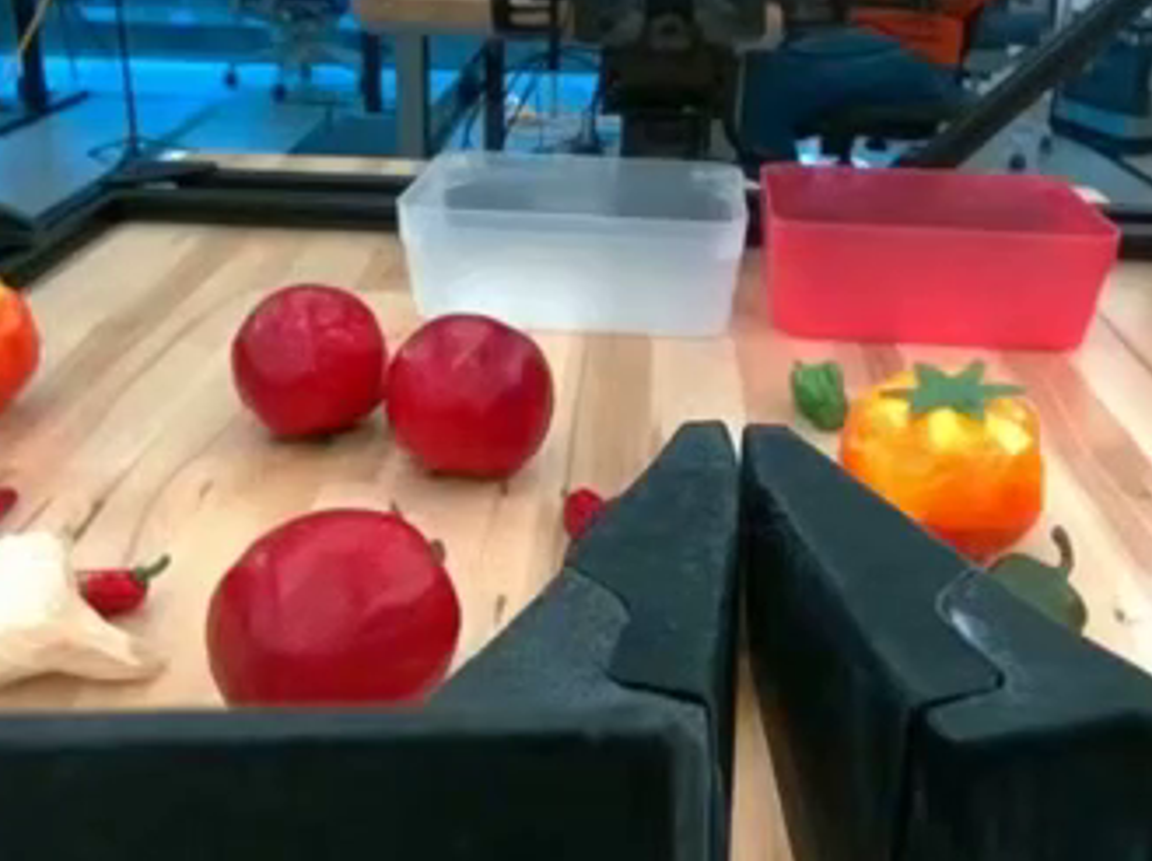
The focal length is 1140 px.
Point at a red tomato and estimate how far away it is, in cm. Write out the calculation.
Position in the image: (334, 617)
Opposite edges: (211, 607), (456, 607)
Apparent size = 456 - 211 = 245 px
Physical size ≈ 6.5 cm
Depth = focal length · physical size / apparent size = 1140 · 6.5 / 245 = 30.2 cm
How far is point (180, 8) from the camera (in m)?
4.003
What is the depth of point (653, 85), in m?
0.702
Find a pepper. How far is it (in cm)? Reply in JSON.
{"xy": [117, 586], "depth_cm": 37.0}
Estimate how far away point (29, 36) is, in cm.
383.3
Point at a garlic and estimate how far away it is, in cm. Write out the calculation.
Position in the image: (15, 628)
Opposite edges: (34, 532), (46, 668)
Apparent size = √((46 - 34)² + (668 - 532)²) = 137 px
Physical size ≈ 4.2 cm
Depth = focal length · physical size / apparent size = 1140 · 4.2 / 137 = 34.9 cm
